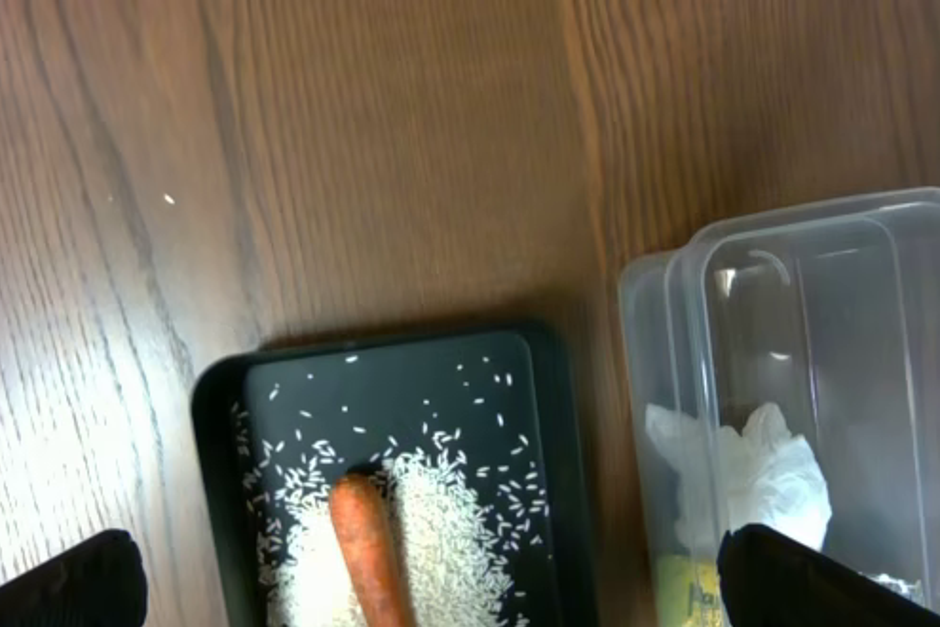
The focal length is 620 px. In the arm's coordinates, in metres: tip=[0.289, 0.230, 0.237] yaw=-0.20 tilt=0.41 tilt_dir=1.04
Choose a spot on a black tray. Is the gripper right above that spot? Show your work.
Black tray: at (357, 382)
Where the gripper would land: (363, 374)
Gap right in the image ≈ -0.003 m
Gap up in the image ≈ -0.006 m
Image right, in the arm's axes = (cos(yaw), sin(yaw)) = (cos(-0.20), sin(-0.20)) = (0.980, -0.199)
Image up, in the arm's axes = (-sin(yaw), cos(yaw)) = (0.199, 0.980)
Move = gap right * image right + gap up * image up = -0.003 * (0.980, -0.199) + (-0.006) * (0.199, 0.980) = (-0.004, -0.005) m
New position = tip + move = (0.289, 0.230) + (-0.004, -0.005) = (0.285, 0.225) m
Distance to move = sqrt((-0.004)^2 + (-0.005)^2) = 0.006 m
Lined up (within 0.02 m)? 0.006 < 0.02, so yes
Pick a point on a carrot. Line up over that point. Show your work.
Carrot: at (357, 510)
Where the gripper would land: (363, 374)
Gap right in the image ≈ -0.005 m
Gap up in the image ≈ -0.068 m
Image right, in the arm's axes = (cos(yaw), sin(yaw)) = (cos(-0.20), sin(-0.20)) = (0.980, -0.199)
Image up, in the arm's axes = (-sin(yaw), cos(yaw)) = (0.199, 0.980)
Move = gap right * image right + gap up * image up = -0.005 * (0.980, -0.199) + (-0.068) * (0.199, 0.980) = (-0.018, -0.066) m
New position = tip + move = (0.289, 0.230) + (-0.018, -0.066) = (0.271, 0.164) m
Distance to move = sqrt((-0.018)^2 + (-0.066)^2) = 0.068 m
Lined up before moving (within 0.02 m)? 0.068 >= 0.02, so no
